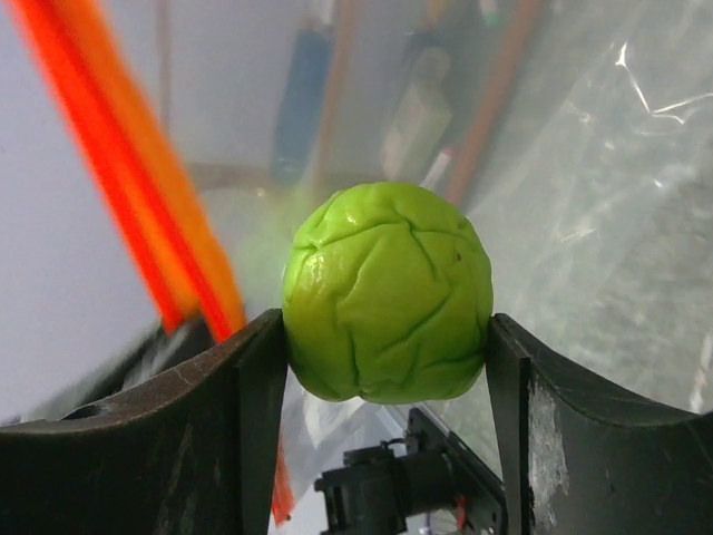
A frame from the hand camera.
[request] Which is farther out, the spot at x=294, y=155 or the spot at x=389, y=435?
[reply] the spot at x=389, y=435
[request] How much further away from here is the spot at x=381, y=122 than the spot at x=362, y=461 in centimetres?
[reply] around 7.7 cm
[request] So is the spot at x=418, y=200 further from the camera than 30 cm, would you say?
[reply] nope
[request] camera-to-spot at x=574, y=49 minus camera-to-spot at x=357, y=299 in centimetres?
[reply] around 23.8 cm
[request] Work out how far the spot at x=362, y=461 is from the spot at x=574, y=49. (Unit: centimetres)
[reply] around 42.1 cm
